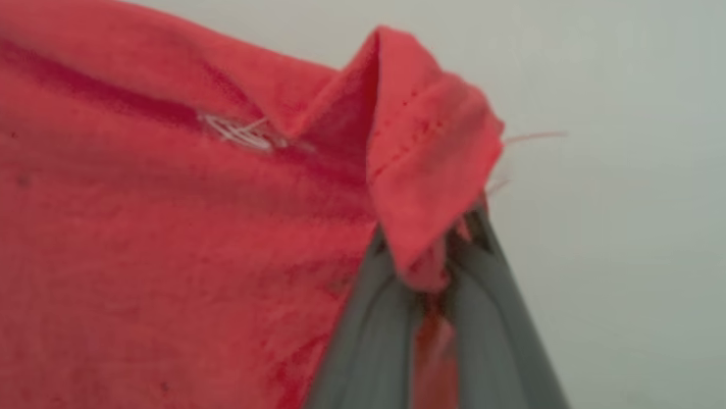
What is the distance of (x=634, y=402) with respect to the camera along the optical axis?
0.41m

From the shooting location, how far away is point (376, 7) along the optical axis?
335mm

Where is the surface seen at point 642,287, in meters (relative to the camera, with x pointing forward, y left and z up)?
(0.364, -0.212, -0.064)

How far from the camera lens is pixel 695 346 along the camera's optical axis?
0.37 meters

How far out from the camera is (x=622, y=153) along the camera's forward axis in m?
0.32

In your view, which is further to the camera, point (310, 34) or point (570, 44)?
point (310, 34)

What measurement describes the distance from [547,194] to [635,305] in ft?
0.38

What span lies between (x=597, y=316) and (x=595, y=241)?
0.226 ft

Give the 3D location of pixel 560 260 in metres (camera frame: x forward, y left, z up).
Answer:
(0.375, -0.152, -0.044)

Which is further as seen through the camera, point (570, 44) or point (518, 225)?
point (518, 225)

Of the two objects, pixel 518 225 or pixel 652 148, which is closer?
pixel 652 148

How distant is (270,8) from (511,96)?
0.18m

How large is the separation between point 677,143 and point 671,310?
0.449ft

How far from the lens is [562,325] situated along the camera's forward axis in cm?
40.0

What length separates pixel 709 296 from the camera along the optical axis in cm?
35.0

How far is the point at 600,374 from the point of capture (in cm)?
41.1

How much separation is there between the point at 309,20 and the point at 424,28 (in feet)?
0.28

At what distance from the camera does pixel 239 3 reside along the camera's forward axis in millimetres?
367

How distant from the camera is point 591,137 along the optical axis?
0.33 meters

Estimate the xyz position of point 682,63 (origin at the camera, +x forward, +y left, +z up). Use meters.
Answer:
(0.288, -0.204, 0.089)

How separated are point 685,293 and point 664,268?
0.03m
